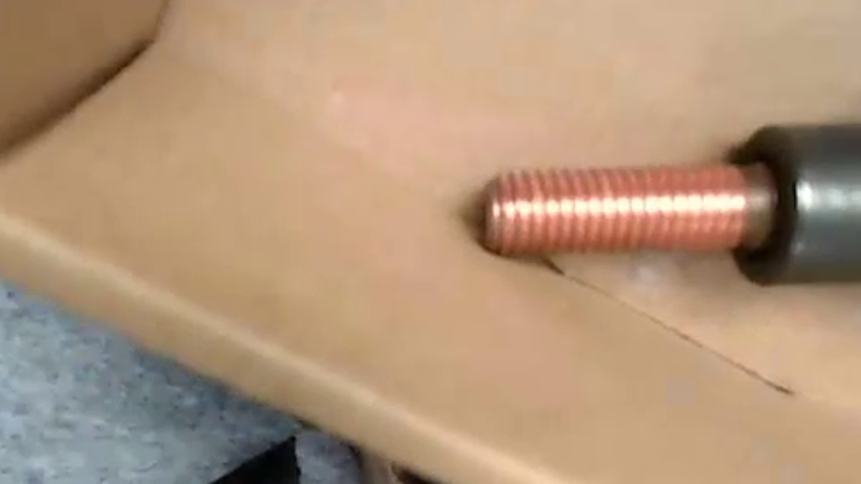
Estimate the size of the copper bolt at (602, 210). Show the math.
True size ≈ 3.0 cm
Opposite edges: (485, 213), (772, 206)
Apparent size = √((772 − 485)² + (213 − 206)²) = 287 px
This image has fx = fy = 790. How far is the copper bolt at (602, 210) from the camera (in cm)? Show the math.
Depth = focal length × true size ÷ apparent size = 790 × 3.0 ÷ 287 = 8.3 cm
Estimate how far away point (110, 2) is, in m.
0.067
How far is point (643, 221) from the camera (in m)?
0.088
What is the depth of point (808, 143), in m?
0.083
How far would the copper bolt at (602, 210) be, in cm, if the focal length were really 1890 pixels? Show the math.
Depth = focal length × true size ÷ apparent size = 1890 × 3.0 ÷ 287 = 19.8 cm
